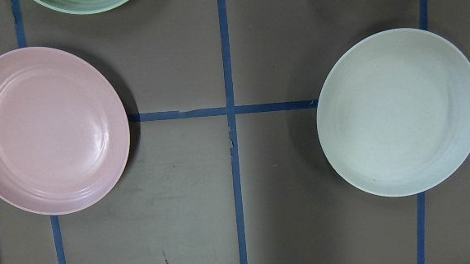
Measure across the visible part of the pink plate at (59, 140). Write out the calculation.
Physical size ~ 19.8 cm
Edge pixels: (59, 50), (59, 214)
Apparent size = 214 - 50 = 164 px
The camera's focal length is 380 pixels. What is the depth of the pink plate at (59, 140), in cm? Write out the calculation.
Distance from the camera = focal length * physical size / apparent size = 380 * 19.8 / 164 = 45.9 cm
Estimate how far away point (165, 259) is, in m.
0.512
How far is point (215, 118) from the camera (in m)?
0.480
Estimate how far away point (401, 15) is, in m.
0.462
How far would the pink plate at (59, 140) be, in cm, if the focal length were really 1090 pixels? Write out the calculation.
Distance from the camera = focal length * physical size / apparent size = 1090 * 19.8 / 164 = 131.6 cm
